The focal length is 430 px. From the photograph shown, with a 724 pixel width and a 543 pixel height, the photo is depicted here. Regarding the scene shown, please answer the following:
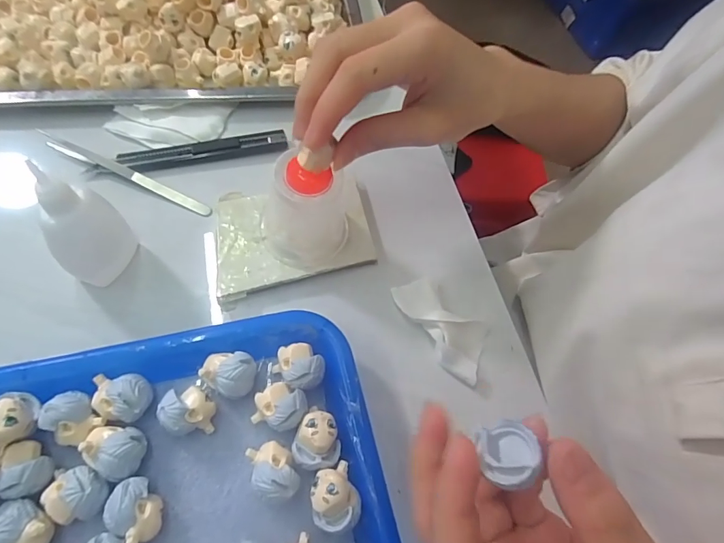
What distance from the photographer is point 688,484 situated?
0.642 feet

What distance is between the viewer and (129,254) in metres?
0.258

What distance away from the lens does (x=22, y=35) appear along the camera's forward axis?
302 mm

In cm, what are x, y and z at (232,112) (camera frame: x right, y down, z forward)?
(-10.4, -12.7, 32.9)

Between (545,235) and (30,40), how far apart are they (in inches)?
16.89

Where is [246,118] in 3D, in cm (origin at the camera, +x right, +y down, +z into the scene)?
(-9.4, -12.3, 33.1)

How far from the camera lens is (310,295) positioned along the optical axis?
0.278 meters

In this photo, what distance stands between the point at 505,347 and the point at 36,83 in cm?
38.4

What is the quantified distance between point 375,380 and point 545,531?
0.112m

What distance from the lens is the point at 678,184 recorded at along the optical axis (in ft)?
0.744

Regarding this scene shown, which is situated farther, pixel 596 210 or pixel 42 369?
pixel 596 210

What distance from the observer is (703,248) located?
200 mm

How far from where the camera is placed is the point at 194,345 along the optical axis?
0.749 feet

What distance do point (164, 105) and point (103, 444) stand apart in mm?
240

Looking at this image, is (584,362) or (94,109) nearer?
(584,362)

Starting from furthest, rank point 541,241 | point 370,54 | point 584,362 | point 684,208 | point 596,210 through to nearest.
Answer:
point 541,241 → point 596,210 → point 584,362 → point 684,208 → point 370,54

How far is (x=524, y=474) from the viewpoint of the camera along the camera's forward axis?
6.03 inches

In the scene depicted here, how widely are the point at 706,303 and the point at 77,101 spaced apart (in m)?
0.395

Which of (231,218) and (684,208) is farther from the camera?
(231,218)

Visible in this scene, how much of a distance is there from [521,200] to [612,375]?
1.605ft

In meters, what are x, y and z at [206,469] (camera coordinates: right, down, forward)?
(-0.082, 0.103, 0.220)

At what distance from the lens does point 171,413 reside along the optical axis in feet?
0.679

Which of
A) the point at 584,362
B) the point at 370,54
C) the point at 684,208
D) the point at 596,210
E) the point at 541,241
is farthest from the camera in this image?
the point at 541,241
